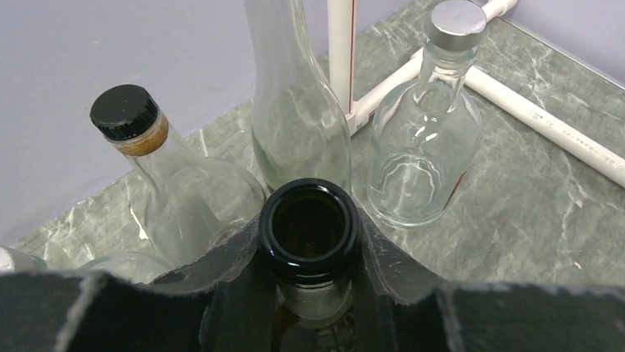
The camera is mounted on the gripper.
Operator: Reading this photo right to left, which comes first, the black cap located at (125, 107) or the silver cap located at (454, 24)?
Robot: the silver cap
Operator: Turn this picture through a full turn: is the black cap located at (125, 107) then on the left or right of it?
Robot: left
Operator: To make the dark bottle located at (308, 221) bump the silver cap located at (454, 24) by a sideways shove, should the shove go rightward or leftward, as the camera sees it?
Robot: rightward
